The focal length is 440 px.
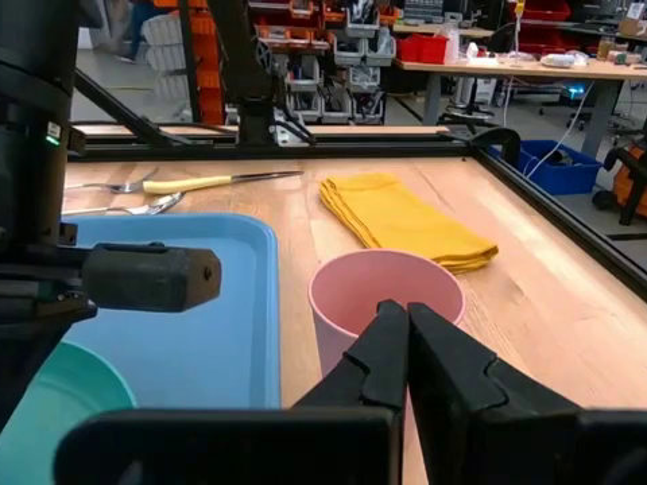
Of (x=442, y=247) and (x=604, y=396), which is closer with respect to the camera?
(x=604, y=396)

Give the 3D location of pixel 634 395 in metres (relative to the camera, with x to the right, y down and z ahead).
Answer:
(0.232, 0.114, 0.304)

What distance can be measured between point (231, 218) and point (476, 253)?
0.27 m

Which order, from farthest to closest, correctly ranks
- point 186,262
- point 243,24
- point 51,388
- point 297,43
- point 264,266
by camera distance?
1. point 297,43
2. point 243,24
3. point 264,266
4. point 51,388
5. point 186,262

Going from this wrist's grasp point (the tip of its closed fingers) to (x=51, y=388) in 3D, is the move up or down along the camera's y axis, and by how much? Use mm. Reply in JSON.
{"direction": "down", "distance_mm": 75}

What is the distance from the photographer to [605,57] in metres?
2.74

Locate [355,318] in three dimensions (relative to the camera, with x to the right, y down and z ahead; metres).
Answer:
(0.020, 0.048, 0.275)

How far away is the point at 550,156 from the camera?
105.40 inches

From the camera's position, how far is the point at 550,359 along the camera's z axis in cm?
33.6

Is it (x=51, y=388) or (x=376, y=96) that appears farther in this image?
(x=376, y=96)

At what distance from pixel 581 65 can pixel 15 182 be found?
287.3 centimetres

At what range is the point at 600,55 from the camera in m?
2.76

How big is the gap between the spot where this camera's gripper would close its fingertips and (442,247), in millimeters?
361

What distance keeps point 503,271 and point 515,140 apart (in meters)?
0.40

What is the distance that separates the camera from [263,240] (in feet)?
1.50

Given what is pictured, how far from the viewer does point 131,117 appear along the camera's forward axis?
26.35 inches

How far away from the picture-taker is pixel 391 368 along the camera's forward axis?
6.9 cm

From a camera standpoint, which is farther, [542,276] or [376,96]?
[376,96]

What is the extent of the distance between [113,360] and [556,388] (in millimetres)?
330

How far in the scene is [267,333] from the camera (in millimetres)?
334

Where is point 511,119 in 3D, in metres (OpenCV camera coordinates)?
(1.623, -1.063, 3.645)

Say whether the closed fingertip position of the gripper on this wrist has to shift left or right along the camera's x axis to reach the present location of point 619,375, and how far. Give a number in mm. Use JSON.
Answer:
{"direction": "right", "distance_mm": 212}

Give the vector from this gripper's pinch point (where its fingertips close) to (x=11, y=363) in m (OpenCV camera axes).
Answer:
(-0.144, 0.029, 0.076)

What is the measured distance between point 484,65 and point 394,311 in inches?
98.47

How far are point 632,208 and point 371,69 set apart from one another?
5.315 feet

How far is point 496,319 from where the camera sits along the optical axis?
0.38 m

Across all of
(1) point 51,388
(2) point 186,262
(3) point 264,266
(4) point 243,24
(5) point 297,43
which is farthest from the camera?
(5) point 297,43
